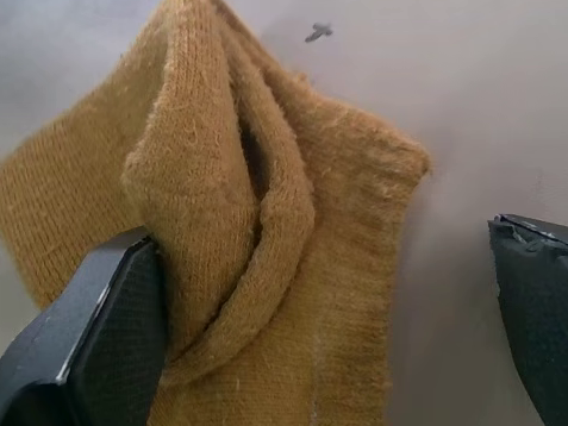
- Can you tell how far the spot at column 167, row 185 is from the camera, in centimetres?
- 8.3 centimetres.
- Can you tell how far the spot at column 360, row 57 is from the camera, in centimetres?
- 12.5 centimetres.
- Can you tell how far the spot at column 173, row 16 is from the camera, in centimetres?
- 9.3 centimetres.
